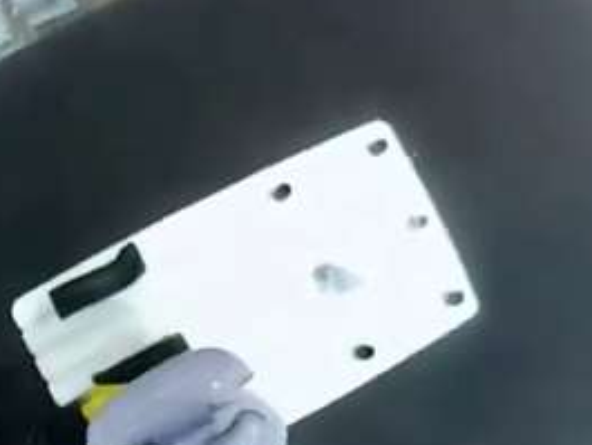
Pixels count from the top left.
Please report the distance between the lens and the spot at column 186, row 423. [millimeters]
110mm, roughly.

The spot at column 186, row 423 to the point at column 570, row 269, how far? [millimeters]
My estimate is 371mm.

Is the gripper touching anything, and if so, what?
The pale, rounded gripper tip appears to be touching or overlapping the lower edge of a flat white plate.

Verify: the point at column 570, row 269 has smaller depth from the camera than the point at column 170, row 184.
no

The point at column 115, row 419 closer than 200mm to the lens?
yes

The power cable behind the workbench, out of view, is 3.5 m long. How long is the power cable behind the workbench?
The power cable is 3.5 m long.

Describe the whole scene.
A flat white rectangular plate with rounded corners, several small dark holes and two dark slots is seen at an angle against a dark background. A pale lavender-grey rounded shape and a bit of yellow are at the bottom, and something light-coloured shows in the top left corner. The picture is somewhat blurry.

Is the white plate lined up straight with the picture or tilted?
The white plate is tilted, with its right end higher than its left.

